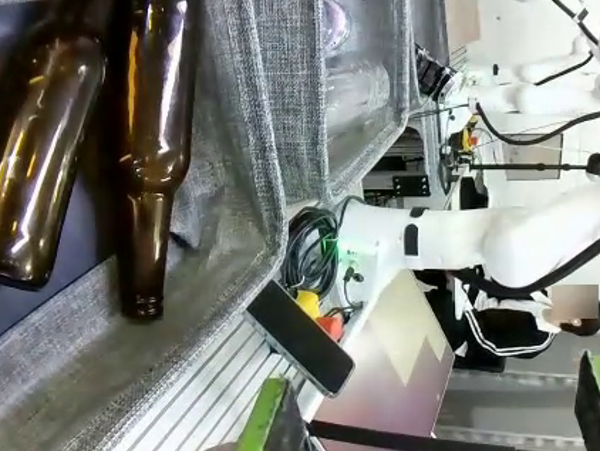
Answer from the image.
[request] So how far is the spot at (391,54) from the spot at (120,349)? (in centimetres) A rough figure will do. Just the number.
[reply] 46
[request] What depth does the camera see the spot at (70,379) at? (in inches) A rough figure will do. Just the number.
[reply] 10
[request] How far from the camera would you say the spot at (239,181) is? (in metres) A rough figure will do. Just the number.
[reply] 0.33
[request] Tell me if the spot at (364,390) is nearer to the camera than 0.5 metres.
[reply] Nope.
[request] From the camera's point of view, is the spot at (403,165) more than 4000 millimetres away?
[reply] Nope.
